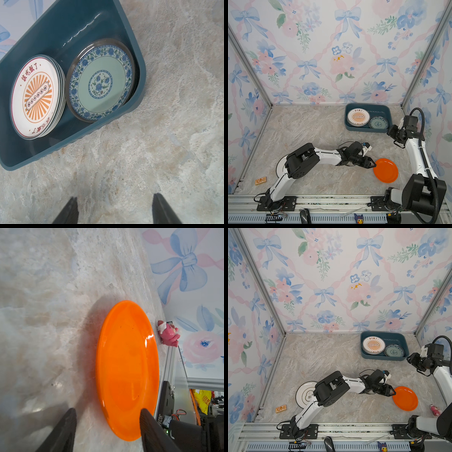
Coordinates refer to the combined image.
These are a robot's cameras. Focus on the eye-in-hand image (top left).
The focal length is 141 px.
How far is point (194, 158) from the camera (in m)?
0.22
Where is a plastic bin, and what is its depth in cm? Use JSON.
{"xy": [7, 152], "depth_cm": 32.4}
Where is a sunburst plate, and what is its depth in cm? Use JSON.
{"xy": [36, 97], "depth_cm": 33.0}
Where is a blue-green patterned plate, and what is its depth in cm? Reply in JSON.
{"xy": [101, 80], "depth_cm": 27.5}
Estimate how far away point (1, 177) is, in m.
0.42
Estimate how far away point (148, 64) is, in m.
0.26
